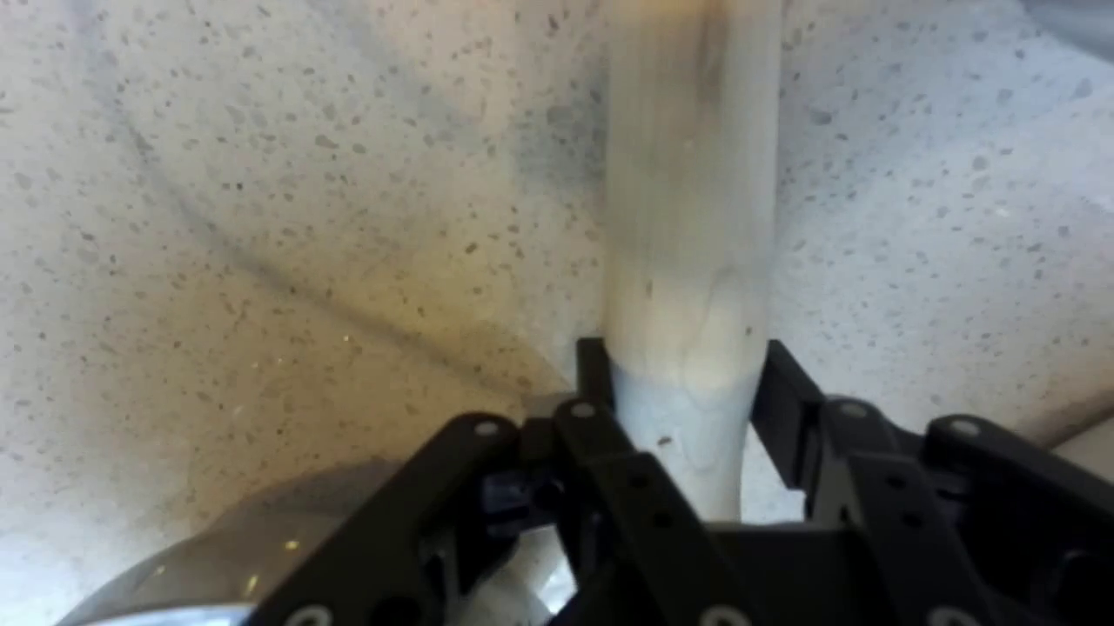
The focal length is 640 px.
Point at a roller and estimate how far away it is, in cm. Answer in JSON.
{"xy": [693, 192], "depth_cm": 13.7}
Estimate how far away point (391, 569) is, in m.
0.087
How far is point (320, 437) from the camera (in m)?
0.210
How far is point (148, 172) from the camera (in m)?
0.169
